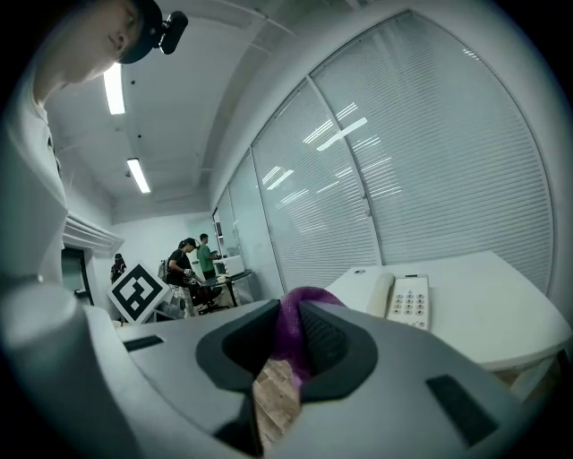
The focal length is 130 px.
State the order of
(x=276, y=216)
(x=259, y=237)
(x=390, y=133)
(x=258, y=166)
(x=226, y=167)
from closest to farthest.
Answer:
(x=390, y=133), (x=276, y=216), (x=258, y=166), (x=259, y=237), (x=226, y=167)

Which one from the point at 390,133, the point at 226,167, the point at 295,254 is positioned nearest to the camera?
the point at 390,133

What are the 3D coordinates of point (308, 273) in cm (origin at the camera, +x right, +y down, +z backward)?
(19.8, 39.0, -120.5)

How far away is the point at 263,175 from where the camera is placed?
5.045 ft

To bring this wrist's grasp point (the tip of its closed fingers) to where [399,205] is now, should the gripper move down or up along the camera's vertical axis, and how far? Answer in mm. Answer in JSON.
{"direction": "up", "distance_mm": 192}

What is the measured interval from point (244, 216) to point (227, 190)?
973 mm

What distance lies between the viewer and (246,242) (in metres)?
2.19

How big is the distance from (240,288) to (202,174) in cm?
343.1

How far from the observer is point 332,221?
94.3 centimetres

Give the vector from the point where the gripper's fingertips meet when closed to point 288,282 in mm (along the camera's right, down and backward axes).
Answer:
(27, 523, -1355)

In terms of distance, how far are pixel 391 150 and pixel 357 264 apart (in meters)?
0.72

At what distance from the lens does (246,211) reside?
201.7 centimetres

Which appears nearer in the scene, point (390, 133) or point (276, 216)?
point (390, 133)

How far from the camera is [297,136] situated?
105.5cm

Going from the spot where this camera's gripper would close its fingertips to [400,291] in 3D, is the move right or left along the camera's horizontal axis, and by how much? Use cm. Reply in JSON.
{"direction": "right", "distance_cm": 34.4}

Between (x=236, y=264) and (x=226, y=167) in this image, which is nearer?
(x=236, y=264)

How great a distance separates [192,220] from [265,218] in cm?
345.4

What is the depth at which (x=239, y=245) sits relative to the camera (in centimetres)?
248.7

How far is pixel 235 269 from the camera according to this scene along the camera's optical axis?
1855mm

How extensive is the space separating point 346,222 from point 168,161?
4013mm

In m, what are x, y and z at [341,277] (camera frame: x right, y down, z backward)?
(0.318, 0.268, -0.734)

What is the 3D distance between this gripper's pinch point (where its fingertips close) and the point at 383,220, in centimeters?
81.6

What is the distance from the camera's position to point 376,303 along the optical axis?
0.980ft

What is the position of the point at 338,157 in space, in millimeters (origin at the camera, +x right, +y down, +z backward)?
(351, -501, -816)

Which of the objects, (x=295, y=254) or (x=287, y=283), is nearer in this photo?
(x=295, y=254)

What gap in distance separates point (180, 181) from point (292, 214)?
166.56 inches

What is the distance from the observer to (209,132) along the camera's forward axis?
214.0cm
